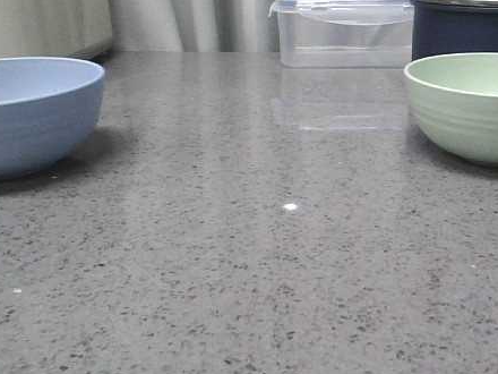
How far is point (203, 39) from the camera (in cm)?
75.4
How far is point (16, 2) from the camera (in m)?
0.50
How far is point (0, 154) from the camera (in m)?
0.31
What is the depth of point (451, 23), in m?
0.49
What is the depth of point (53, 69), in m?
0.41
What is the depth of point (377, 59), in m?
0.79
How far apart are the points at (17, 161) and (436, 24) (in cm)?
35.7
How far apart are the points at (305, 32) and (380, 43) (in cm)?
10.9
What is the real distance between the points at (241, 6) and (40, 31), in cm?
30.6
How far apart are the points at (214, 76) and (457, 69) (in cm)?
43.6
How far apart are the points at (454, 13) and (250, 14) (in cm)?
35.9
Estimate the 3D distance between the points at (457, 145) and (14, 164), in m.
0.26
